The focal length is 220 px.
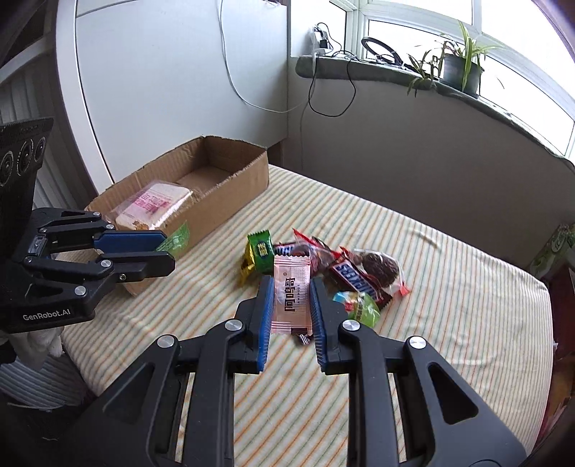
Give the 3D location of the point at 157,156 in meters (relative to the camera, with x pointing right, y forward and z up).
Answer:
(-0.285, 0.404, 0.155)

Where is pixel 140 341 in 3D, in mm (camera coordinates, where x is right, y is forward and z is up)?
(-151, 165, -116)

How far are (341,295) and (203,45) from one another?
55.2 centimetres

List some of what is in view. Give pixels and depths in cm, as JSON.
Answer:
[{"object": "pink candy packet", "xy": [291, 294], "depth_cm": 12.2}, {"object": "striped table", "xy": [449, 305], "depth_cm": 19.5}]

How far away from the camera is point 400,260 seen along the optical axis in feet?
0.81

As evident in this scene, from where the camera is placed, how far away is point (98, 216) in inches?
5.11

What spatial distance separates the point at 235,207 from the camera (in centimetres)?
29.0

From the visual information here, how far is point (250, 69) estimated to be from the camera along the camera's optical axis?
1.630ft

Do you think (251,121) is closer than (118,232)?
No

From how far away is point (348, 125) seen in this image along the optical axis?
2.059 ft

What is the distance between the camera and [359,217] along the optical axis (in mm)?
299

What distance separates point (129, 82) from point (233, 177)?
12.29 inches

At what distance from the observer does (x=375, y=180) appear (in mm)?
687

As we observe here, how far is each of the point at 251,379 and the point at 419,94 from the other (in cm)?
69.1

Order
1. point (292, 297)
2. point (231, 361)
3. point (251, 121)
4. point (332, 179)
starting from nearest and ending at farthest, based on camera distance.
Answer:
1. point (231, 361)
2. point (292, 297)
3. point (251, 121)
4. point (332, 179)

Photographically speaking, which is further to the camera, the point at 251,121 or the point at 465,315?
the point at 251,121

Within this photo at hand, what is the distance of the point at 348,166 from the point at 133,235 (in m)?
0.70

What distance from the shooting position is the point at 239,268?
0.24m
